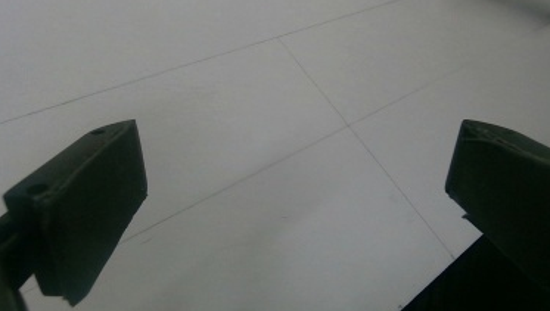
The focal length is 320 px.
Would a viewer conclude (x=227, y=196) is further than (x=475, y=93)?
No

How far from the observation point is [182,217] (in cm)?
16.9

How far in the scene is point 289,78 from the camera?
0.770ft

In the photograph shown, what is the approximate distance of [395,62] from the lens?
0.880 ft

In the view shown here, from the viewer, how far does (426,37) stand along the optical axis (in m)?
0.294

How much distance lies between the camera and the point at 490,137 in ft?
0.246

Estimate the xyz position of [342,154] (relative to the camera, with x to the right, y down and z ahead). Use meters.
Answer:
(0.045, -0.001, 0.212)

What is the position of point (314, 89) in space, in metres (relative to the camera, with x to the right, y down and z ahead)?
(0.029, -0.049, 0.235)

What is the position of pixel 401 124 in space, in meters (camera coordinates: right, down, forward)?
(0.094, -0.023, 0.236)

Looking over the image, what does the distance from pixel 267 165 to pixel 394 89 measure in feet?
0.420

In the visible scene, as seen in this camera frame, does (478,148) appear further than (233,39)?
No

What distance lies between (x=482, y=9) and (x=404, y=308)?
0.326 metres

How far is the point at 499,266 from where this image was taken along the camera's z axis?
0.641 ft

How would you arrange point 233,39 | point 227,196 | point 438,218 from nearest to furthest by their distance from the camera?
point 227,196 → point 438,218 → point 233,39

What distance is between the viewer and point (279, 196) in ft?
0.613

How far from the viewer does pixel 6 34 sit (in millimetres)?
200

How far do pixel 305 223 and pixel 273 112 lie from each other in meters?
0.078

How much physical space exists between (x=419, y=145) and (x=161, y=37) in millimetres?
200

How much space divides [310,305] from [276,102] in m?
0.129

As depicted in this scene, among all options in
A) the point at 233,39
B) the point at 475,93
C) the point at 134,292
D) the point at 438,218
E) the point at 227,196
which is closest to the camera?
the point at 134,292

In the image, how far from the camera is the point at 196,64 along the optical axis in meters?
0.223

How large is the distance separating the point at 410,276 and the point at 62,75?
0.785ft

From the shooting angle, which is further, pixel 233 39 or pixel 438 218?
pixel 233 39
